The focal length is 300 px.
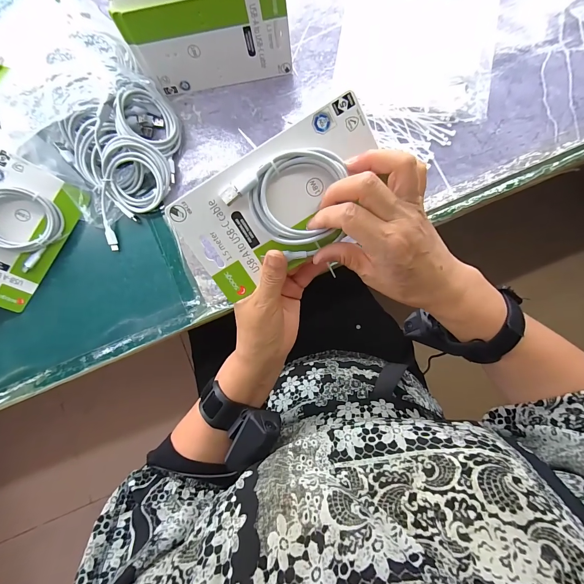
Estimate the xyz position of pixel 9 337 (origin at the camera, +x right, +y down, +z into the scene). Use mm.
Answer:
(-375, 60, 402)

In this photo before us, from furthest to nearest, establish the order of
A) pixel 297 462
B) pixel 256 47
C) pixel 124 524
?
pixel 256 47 → pixel 124 524 → pixel 297 462

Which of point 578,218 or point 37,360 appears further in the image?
point 578,218

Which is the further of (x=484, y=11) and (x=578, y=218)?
(x=578, y=218)

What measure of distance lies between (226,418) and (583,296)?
5.353ft

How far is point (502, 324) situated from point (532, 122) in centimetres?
29.0

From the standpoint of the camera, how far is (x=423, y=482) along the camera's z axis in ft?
0.687

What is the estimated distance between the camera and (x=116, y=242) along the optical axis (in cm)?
39.7

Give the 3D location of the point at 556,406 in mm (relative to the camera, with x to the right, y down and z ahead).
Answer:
(233, 101, 266)

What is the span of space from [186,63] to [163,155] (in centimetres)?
11.7

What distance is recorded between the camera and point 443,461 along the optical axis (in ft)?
0.698

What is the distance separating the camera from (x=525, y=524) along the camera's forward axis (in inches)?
6.73

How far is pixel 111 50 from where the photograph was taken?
1.221 ft

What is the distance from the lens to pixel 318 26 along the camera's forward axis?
0.418m

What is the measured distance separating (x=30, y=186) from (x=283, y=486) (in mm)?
447

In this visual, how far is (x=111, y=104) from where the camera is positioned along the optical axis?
0.368 m

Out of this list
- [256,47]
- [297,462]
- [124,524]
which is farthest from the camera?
[256,47]

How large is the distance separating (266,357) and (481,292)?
20.0 centimetres

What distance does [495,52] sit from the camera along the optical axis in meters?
0.388

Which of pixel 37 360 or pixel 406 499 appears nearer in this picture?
pixel 406 499

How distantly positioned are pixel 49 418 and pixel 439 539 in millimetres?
1813

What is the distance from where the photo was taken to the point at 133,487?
0.984 feet

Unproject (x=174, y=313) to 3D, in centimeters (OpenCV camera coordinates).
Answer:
(-14.9, 2.8, 38.4)
